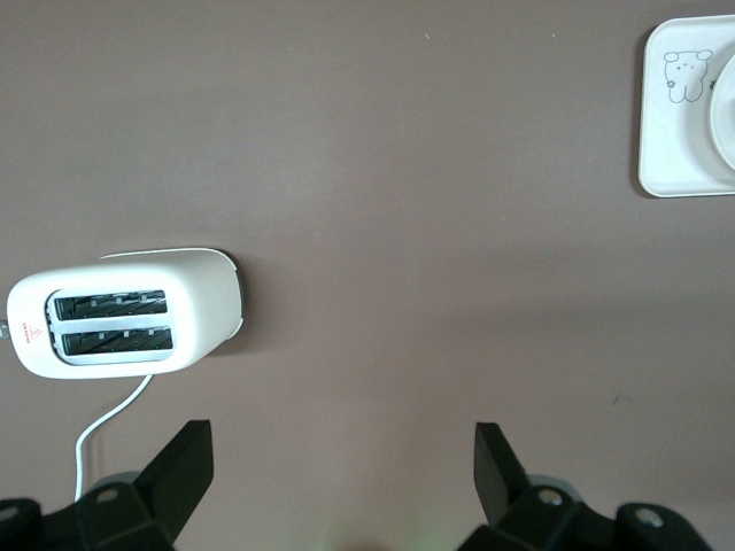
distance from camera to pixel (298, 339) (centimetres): 65.0
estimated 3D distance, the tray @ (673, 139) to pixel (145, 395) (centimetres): 83.2
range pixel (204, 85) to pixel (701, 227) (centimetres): 70.3
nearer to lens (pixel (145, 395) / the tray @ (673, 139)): tray @ (673, 139)
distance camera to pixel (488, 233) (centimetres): 61.5
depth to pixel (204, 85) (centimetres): 59.8
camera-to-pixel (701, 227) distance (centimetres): 60.3
